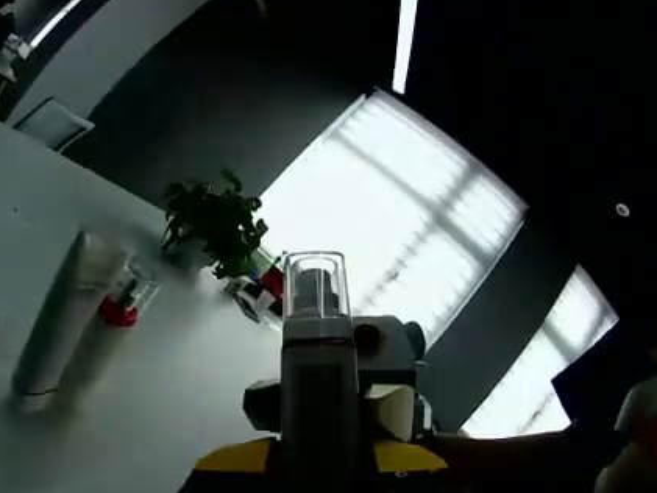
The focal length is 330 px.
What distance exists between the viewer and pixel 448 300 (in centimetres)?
248.2

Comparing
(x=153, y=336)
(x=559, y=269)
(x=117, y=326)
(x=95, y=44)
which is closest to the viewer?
(x=117, y=326)

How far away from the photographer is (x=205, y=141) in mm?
2751

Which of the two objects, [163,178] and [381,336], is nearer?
[381,336]

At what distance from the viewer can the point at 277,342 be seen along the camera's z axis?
1.127 metres

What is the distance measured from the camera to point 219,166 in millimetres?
2693

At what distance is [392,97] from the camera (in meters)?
2.792

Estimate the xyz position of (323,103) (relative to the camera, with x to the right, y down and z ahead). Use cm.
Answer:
(-2.2, -129.2, 277.9)

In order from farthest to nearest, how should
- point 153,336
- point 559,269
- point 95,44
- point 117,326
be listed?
point 559,269 > point 95,44 > point 153,336 > point 117,326

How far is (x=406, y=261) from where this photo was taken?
8.411 ft

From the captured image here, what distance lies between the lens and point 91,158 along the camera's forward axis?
110.76 inches

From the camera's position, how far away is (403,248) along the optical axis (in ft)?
8.482

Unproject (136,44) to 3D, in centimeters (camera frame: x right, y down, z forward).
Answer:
(-160.2, -186.6, 213.6)

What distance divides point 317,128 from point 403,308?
5.419ft

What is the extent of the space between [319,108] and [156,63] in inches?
82.16

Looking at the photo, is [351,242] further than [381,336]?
Yes

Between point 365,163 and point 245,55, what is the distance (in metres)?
1.738

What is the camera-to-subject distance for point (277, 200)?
272.2 centimetres

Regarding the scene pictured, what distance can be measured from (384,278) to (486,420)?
58.50 inches

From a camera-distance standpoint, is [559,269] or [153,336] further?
[559,269]

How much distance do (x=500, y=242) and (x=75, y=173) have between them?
2866 millimetres

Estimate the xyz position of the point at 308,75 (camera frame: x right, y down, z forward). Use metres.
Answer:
(-0.160, -1.645, 2.851)

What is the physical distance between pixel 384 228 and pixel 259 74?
6.312 ft
